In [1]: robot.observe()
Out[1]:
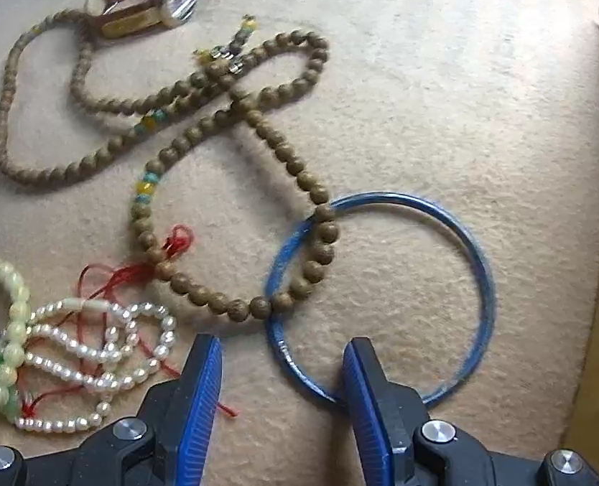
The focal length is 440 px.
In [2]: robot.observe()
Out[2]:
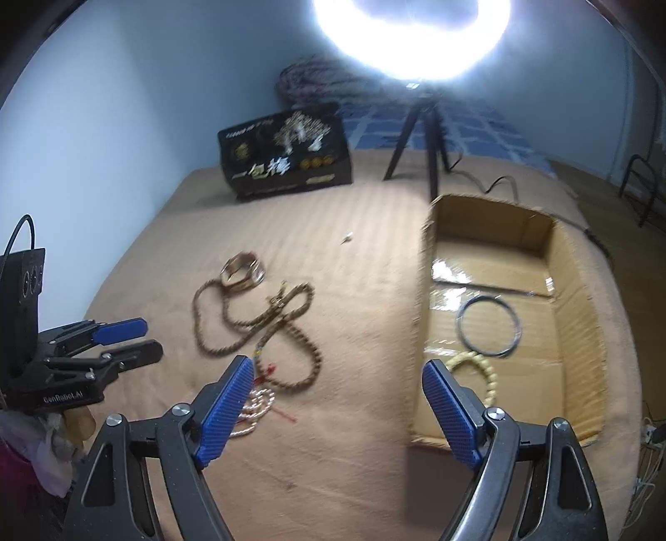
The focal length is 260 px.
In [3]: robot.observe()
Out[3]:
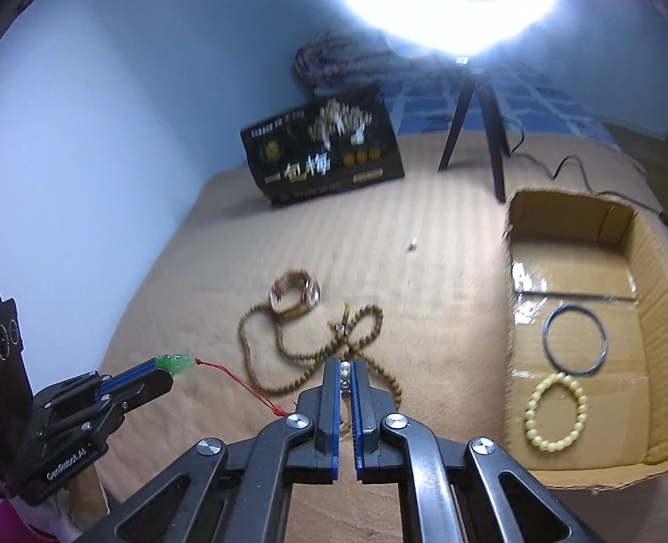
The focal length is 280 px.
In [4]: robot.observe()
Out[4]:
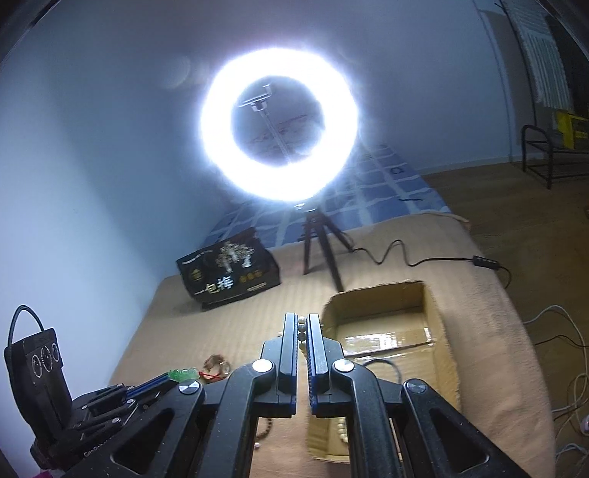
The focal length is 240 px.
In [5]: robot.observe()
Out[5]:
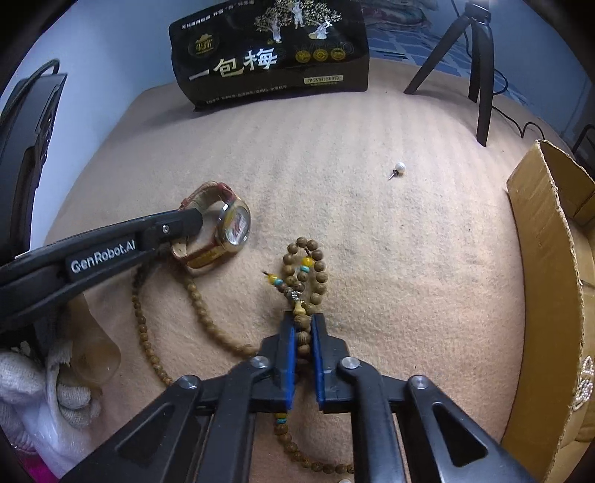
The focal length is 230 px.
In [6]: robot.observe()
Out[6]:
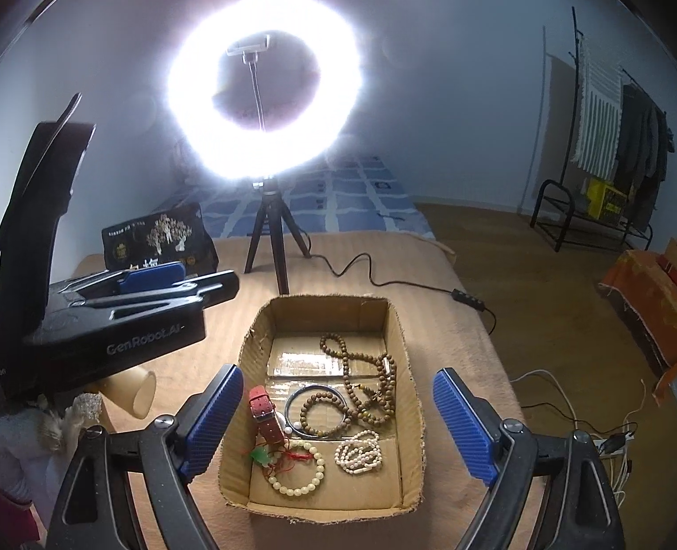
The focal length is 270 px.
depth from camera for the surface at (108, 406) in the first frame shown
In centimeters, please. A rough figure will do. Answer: 12
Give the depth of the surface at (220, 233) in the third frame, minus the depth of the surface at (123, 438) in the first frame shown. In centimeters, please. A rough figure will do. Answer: 43
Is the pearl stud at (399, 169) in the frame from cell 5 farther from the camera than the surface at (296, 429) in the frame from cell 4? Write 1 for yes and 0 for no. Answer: 0
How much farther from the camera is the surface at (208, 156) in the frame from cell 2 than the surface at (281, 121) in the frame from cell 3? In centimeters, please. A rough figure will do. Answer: 29
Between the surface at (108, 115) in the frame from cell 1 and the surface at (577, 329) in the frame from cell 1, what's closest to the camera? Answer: surface at (577, 329) in the frame from cell 1
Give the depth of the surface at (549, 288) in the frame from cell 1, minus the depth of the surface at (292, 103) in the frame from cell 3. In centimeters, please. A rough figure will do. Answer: -87
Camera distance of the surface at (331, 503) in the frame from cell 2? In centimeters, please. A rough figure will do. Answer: 16
